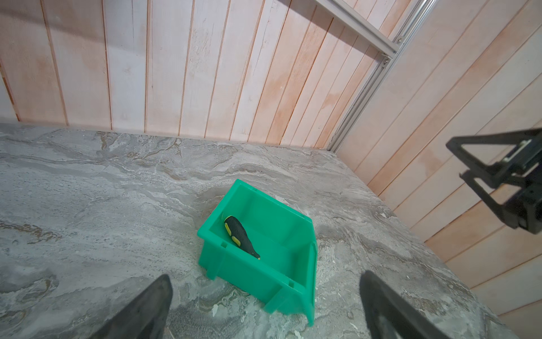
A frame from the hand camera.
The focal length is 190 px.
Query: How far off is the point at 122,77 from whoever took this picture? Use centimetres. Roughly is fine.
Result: 38 centimetres
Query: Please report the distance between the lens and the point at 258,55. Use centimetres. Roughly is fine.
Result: 47 centimetres
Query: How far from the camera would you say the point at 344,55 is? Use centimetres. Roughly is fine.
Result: 58 centimetres
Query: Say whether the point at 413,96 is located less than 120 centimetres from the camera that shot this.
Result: yes
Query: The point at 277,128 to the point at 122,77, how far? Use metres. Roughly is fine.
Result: 0.42 metres
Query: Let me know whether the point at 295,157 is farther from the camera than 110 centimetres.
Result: no
